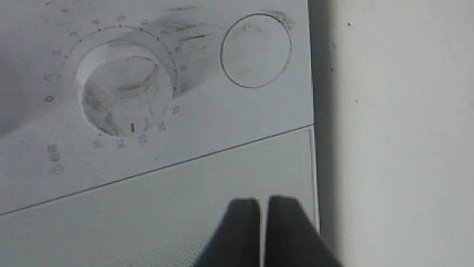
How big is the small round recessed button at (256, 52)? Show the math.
Real size ≈ 3.5 cm
Edges: (256, 14), (256, 87)
Size in the image = 87 - 14 = 73 px
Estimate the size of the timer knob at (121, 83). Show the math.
Real size ≈ 3.8 cm
Edges: (102, 46), (145, 130)
Size in the image = √((145 - 102)² + (130 - 46)²) = 94 px
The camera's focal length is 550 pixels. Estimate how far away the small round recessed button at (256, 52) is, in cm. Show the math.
Depth = focal length · real size / size in the image = 550 · 3.5 / 73 = 26.4 cm
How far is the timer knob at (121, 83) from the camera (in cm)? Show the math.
Depth = focal length · real size / size in the image = 550 · 3.8 / 94 = 22.2 cm
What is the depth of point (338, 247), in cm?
32.9
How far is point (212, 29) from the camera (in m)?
0.24
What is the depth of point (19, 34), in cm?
21.1
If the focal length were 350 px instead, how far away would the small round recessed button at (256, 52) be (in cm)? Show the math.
Depth = focal length · real size / size in the image = 350 · 3.5 / 73 = 16.8 cm
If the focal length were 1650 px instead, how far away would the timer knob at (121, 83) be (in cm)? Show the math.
Depth = focal length · real size / size in the image = 1650 · 3.8 / 94 = 66.7 cm
